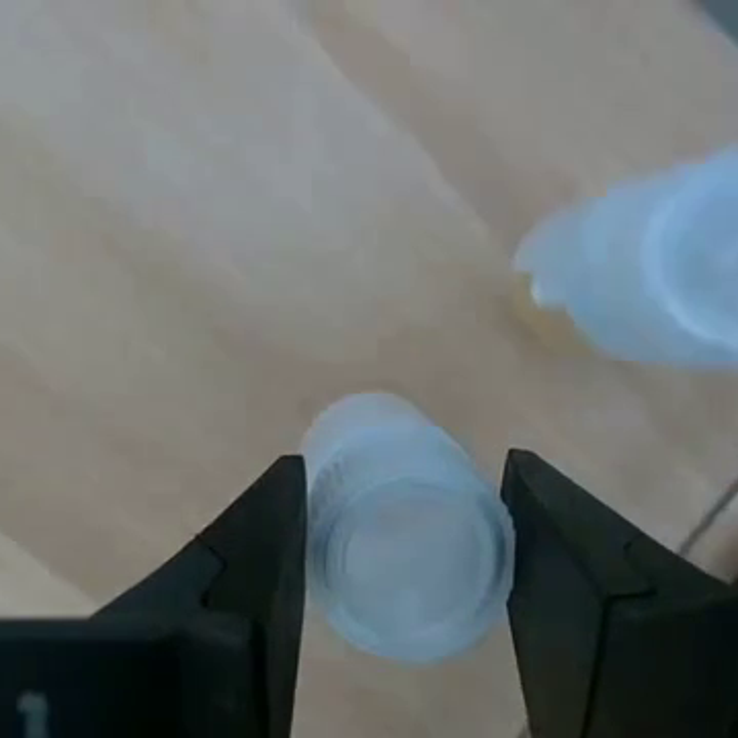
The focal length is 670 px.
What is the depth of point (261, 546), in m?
0.074
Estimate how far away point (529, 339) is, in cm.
15.8
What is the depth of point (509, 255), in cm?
15.6
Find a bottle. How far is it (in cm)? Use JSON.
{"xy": [404, 558], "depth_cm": 8.8}
